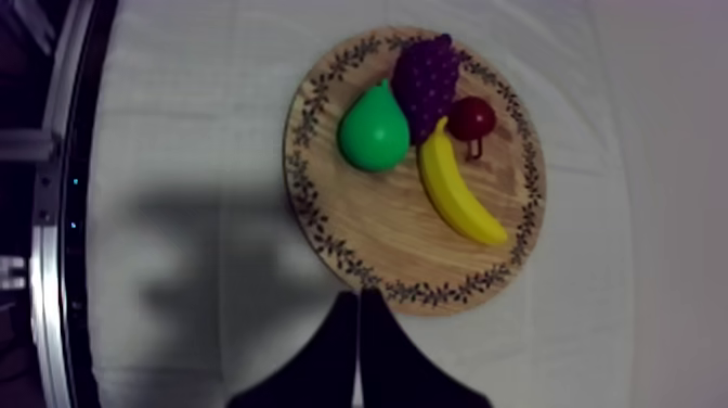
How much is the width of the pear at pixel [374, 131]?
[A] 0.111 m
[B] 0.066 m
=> [B]
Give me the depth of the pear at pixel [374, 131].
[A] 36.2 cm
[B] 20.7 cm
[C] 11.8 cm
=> [A]
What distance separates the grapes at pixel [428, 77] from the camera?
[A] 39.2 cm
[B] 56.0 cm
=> [A]
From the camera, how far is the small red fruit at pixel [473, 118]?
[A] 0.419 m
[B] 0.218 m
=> [A]
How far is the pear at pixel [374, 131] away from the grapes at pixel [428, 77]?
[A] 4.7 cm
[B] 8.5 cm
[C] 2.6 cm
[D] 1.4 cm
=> [B]
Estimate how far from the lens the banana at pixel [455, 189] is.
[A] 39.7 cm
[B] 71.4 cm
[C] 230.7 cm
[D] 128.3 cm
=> [A]
